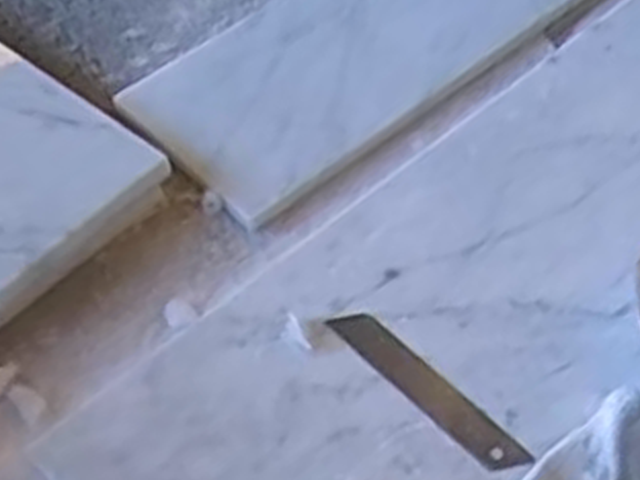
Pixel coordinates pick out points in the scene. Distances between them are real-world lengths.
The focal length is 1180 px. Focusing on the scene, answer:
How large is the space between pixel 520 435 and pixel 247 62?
234 mm

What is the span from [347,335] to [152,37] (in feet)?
0.69

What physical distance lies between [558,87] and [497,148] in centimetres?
5.5

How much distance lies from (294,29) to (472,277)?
0.17 metres

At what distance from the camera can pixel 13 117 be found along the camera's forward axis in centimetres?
53.5

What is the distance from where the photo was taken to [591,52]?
599mm

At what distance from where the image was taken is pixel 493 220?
52.9 centimetres

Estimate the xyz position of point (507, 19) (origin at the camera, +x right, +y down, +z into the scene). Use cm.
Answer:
(9.7, -11.4, 60.8)

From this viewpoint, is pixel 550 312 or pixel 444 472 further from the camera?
pixel 550 312

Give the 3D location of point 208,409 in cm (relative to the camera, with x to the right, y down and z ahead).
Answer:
(-4.4, 6.7, 46.9)

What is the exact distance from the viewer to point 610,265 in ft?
1.69

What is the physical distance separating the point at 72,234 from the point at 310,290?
0.334ft

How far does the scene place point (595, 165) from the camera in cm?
55.1

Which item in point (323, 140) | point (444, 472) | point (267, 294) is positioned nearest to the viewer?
point (444, 472)

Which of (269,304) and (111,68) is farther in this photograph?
(111,68)

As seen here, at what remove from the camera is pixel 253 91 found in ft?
1.88

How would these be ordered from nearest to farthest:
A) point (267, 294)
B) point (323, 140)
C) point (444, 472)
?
point (444, 472) → point (267, 294) → point (323, 140)

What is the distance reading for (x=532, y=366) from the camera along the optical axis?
0.48 m

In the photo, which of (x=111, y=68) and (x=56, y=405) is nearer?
(x=56, y=405)

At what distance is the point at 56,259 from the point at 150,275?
0.04 metres

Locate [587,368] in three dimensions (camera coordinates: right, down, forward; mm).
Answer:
(111, 53, 484)

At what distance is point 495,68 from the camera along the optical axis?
60.1 cm

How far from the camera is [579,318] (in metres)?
0.50
